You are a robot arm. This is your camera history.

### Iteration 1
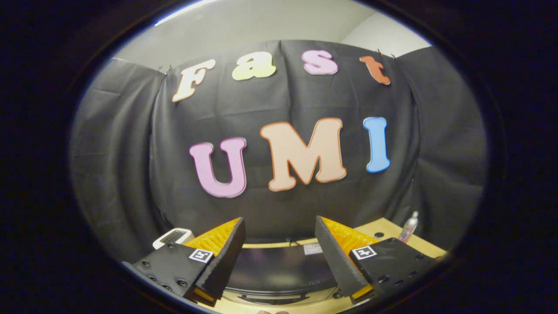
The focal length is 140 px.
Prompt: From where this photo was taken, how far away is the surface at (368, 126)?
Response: 593 millimetres

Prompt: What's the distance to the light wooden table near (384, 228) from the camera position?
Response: 514 millimetres

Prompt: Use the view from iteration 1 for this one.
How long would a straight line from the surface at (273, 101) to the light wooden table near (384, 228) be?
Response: 898 millimetres


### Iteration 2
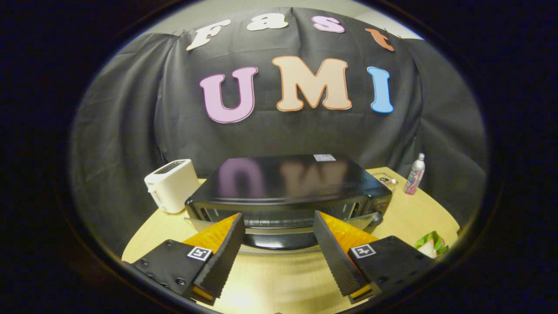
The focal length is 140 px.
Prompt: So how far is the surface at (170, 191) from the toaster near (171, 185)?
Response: 23 millimetres

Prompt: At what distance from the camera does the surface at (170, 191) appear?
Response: 345 millimetres

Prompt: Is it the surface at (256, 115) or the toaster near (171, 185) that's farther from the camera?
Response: the surface at (256, 115)

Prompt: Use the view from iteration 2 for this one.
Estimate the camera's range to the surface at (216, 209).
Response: 184 millimetres


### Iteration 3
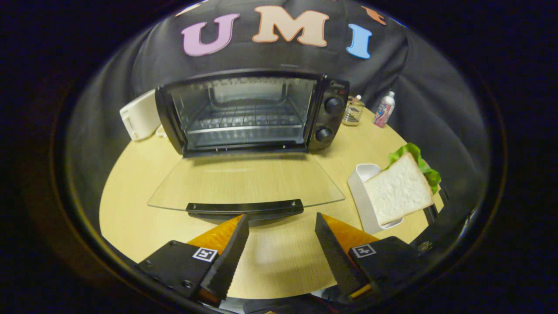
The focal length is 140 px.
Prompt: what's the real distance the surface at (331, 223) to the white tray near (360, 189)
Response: 148 millimetres

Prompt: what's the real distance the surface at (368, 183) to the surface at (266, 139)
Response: 237 millimetres

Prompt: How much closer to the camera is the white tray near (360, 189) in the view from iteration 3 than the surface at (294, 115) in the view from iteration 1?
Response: 354 millimetres

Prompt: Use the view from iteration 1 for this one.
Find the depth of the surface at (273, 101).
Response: 578 millimetres

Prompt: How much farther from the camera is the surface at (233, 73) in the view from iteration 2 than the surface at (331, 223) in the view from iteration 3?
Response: 378 millimetres

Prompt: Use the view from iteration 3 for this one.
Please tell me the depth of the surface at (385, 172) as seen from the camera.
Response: 202 millimetres

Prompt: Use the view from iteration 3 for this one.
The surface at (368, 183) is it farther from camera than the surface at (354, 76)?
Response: no

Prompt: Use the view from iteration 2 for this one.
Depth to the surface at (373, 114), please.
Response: 576 millimetres

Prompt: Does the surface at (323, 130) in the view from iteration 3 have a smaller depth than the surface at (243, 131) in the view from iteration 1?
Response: yes

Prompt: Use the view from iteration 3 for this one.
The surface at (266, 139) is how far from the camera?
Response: 308 millimetres

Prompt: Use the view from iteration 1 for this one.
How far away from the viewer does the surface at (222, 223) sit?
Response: 611 millimetres

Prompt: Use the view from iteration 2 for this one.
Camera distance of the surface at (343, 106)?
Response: 567 millimetres

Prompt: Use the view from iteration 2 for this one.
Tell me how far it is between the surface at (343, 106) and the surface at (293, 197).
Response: 574 millimetres

